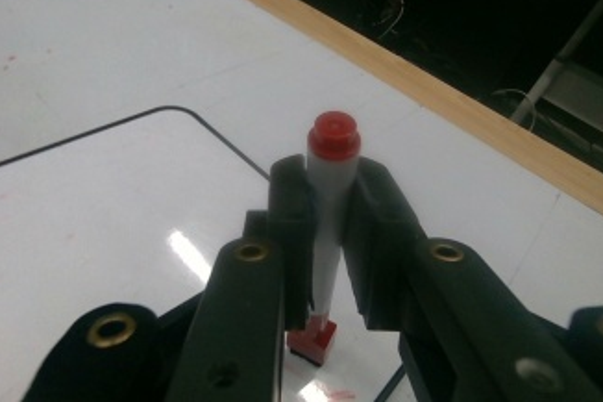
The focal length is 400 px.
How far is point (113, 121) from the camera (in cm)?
24.8
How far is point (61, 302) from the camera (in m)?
0.16
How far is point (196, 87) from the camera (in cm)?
29.0
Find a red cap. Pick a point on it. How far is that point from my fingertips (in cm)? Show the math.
Where the fingertips would meet: at (323, 203), depth ≈ 11.2 cm
Red cap: at (333, 138), depth ≈ 8.6 cm
Forward = object depth - fingertip depth = 8.6 - 11.2 = -2.6 cm
Right of the fingertips ≈ 0.0 cm
Down from the fingertips ≈ -1.5 cm
Straight-line distance = √(forward² + right² + down²) = √((-2.6)² + 0.0² + (-1.5)²) = 3.0 cm
